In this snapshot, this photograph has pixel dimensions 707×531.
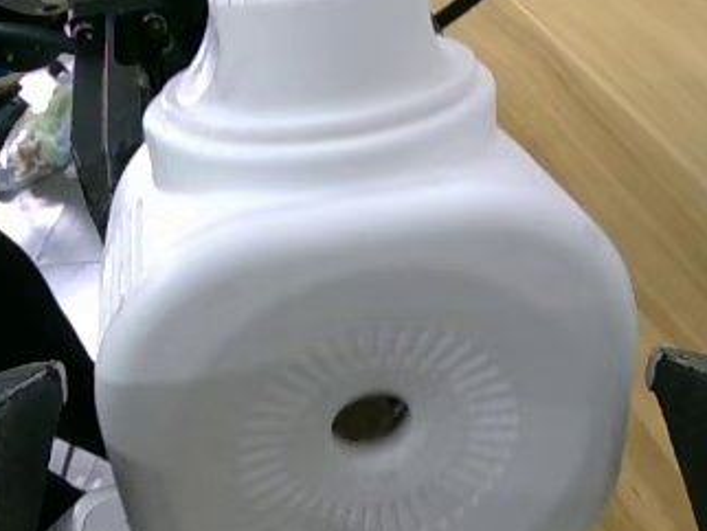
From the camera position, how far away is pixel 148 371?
0.265ft

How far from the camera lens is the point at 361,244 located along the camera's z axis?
0.08 meters

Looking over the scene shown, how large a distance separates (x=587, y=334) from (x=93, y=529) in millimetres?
359

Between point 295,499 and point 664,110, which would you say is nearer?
point 295,499

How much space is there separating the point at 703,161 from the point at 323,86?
0.36 m

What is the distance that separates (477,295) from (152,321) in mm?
30

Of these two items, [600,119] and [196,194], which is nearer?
[196,194]

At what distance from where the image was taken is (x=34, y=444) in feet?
0.28

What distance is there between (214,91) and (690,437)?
6.0 cm

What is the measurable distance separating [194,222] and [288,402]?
0.067 feet

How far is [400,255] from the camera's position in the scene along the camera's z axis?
77 mm

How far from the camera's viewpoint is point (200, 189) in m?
0.08

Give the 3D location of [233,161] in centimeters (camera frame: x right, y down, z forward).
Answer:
(-1.1, -1.0, 8.0)

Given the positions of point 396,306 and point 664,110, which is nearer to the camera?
point 396,306

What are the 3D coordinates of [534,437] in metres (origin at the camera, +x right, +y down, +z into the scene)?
(0.019, 0.018, 0.092)

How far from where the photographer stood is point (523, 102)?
1.582ft

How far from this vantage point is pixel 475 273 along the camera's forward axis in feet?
0.26

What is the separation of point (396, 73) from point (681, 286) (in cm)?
31.8

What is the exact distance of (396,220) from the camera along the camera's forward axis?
0.251ft

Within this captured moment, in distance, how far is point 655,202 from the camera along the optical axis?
0.40 meters

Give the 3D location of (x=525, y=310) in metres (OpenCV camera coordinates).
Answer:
(0.016, 0.004, 0.083)
